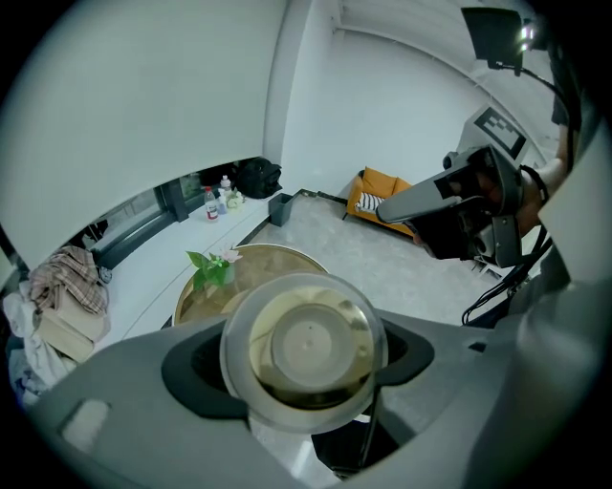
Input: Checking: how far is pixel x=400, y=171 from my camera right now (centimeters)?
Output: I'd say 182.8 centimeters.
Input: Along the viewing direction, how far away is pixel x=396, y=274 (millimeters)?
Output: Maybe 1308 millimeters.
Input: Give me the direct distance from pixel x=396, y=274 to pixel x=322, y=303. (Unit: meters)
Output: Close to 1.567 meters.
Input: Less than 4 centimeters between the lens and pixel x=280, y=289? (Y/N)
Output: N
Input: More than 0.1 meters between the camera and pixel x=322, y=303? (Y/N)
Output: N
